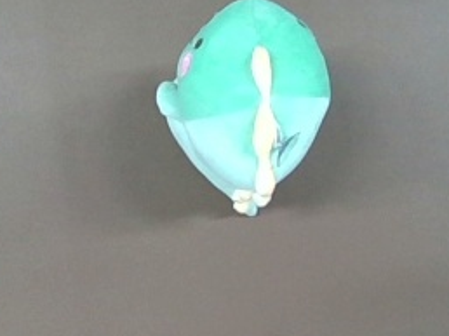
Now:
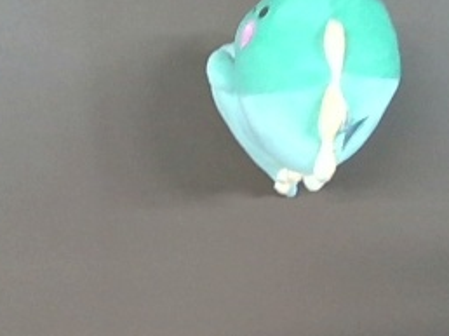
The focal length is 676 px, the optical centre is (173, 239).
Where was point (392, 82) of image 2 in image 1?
[322, 100]
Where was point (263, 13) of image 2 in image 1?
[198, 44]
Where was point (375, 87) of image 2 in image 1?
[304, 106]
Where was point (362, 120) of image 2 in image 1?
[294, 137]
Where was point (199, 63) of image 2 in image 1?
[153, 95]
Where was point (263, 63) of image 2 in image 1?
[200, 90]
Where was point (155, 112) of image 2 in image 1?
[118, 143]
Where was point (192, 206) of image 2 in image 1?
[159, 230]
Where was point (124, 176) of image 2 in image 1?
[92, 206]
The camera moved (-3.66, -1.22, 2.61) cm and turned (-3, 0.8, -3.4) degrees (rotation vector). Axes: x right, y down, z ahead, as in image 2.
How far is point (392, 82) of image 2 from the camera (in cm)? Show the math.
Match in image 1: (322, 100)
Lens distortion: small
With the camera's turn undone = (322, 100) rotated by (3, -0.8, 3.4) degrees = (323, 72)
Disparity in x = 323 - 392 = -69 px
Pixels from centre = 323 - 173 = 150 px
Depth = (focal length * move right - pixels from centre * move ahead) / disparity = (676 * (-3.66) - 150 * 2.61) / (-69) = (-2474.16 - 391.5) / (-69) = -2865.66 / (-69) = 41.5 cm
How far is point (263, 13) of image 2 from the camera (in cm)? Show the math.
Match in image 1: (198, 44)
Lens distortion: small
With the camera's turn undone = (198, 44) rotated by (3, -0.8, 3.4) degrees = (202, 7)
Disparity in x = 202 - 263 = -61 px
Pixels from centre = 202 - 173 = 29 px
Depth = (focal length * move right - pixels from centre * move ahead) / disparity = (676 * (-3.66) - 29 * 2.61) / (-61) = (-2474.16 - 75.69) / (-61) = -2549.85 / (-61) = 41.8 cm
